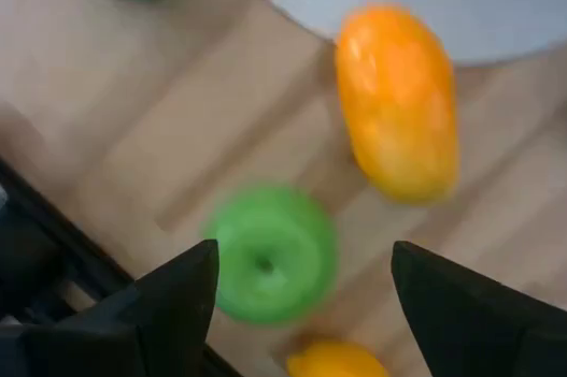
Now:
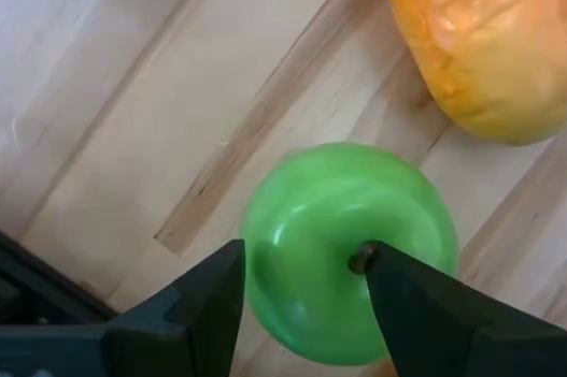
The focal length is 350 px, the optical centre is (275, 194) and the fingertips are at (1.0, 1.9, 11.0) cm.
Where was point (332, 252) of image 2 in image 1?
[256, 258]
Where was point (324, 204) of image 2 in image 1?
[248, 230]
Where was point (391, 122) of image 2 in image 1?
[333, 168]
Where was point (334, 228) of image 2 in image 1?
[256, 244]
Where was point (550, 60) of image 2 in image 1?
[421, 166]
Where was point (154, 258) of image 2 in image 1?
[150, 232]
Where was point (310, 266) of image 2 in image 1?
[239, 266]
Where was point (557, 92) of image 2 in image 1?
[426, 184]
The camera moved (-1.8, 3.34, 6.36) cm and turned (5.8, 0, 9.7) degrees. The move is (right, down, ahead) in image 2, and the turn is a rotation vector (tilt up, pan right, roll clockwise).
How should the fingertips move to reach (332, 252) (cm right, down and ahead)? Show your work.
In image 1: (256, 258)
Lens distortion: small
Without the rotation = (256, 258) rotated by (-5.8, 0, -9.7) degrees = (270, 298)
Disparity in x = 270 − 332 = -62 px
Pixels from centre = 270 − 275 = -5 px
Depth = (focal length × move right − pixels from centre × move ahead) ÷ disparity = (350 × (-1.8) − (-5) × 6.36) ÷ (-62) = (-630 − (-31.8)) ÷ (-62) = -598.2 ÷ (-62) = 9.6 cm
Right of the camera = (x − centre x) × depth ÷ focal length = (332 − 275) × 9.6 ÷ 350 = 1.6 cm
Down from the camera = (y − centre y) × depth ÷ focal length = (252 − 194) × 9.6 ÷ 350 = 1.6 cm
From the fingertips = (right, down, depth) − fingertips = (1.6, 1.6, 9.6) − (1.0, 1.9, 11.0) = (0.6, -0.3, -1.4) cm
Between the fingers? yes
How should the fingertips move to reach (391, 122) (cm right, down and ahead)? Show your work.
In image 1: (333, 168)
Lens distortion: small
Without the rotation = (333, 168) rotated by (-5.8, 0, -9.7) degrees = (331, 194)
Disparity in y = 194 − 122 = 72 px
Pixels from centre = 194 − 194 = 0 px
Depth = (focal length × move down − pixels from centre × move ahead) ÷ disparity = (350 × 3.34 − 0 × 6.36) ÷ 72 = (1169 − 0) ÷ 72 = 1169 ÷ 72 = 16.2 cm
Right of the camera = (x − centre x) × depth ÷ focal length = (391 − 275) × 16.2 ÷ 350 = 5.4 cm
Down from the camera = (y − centre y) × depth ÷ focal length = (122 − 194) × 16.2 ÷ 350 = -3.3 cm
From the fingertips = (right, down, depth) − fingertips = (5.4, -3.3, 16.2) − (1.0, 1.9, 11.0) = (4.4, -5.2, 5.2) cm
Between the fingers? no
